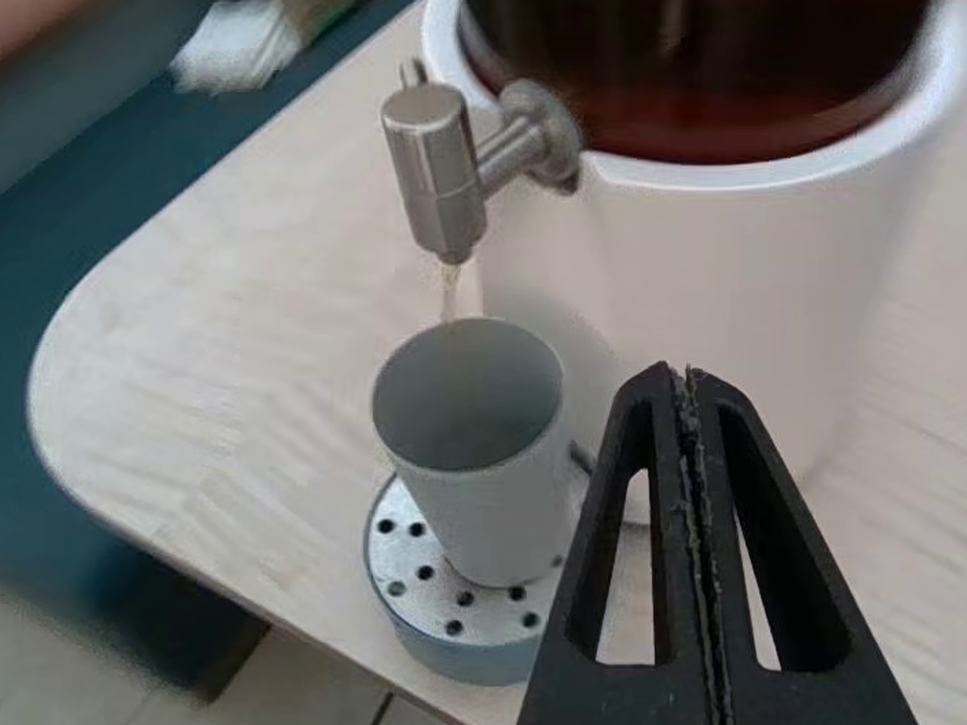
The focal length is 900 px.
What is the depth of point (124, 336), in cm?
55.8
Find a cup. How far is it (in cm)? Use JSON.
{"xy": [466, 387], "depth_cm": 36.7}
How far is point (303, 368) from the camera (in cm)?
54.0
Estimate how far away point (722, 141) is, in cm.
28.7
